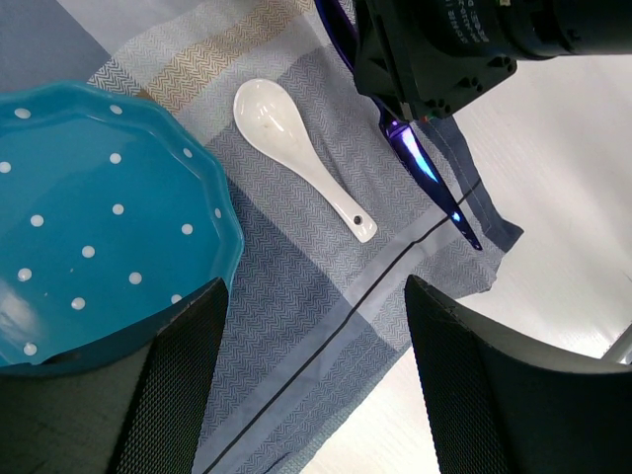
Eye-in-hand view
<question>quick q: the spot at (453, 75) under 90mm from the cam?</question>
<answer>No</answer>
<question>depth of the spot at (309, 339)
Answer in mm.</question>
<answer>I'd say 259mm.</answer>
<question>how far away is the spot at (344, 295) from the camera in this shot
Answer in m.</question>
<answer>Roughly 0.266m.</answer>
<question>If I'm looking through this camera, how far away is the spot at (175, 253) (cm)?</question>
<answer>It's about 24.1cm away.</answer>
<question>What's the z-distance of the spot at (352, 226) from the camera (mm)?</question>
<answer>It's 269mm away.</answer>
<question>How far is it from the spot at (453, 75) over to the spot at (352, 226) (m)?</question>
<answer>Close to 0.125m.</answer>
